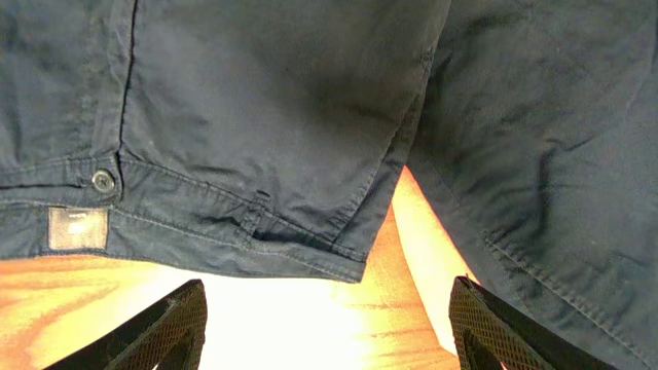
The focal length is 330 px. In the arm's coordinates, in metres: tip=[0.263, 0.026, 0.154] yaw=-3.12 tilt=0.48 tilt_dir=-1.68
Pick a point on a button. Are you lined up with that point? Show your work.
Button: at (101, 180)
Where the gripper would land: (312, 240)
Offset right in the picture ≈ -0.155 m
Offset up in the picture ≈ 0.043 m
Picture right, in the arm's axes = (cos(yaw), sin(yaw)) = (cos(-3.12), sin(-3.12)) = (-1.000, -0.022)
Picture up, in the arm's axes = (-sin(yaw), cos(yaw)) = (0.022, -1.000)
Move = offset right × picture right + offset up × picture up = -0.155 × (-1.000, -0.022) + 0.043 × (0.022, -1.000) = (0.156, -0.040) m
Goal = tip + move = (0.263, 0.026) + (0.156, -0.040) = (0.419, -0.014) m
Length of the move = √(0.156² + (-0.040)²) = 0.161 m
Lined up (within 0.02 m)? 0.161 ≥ 0.02, so no
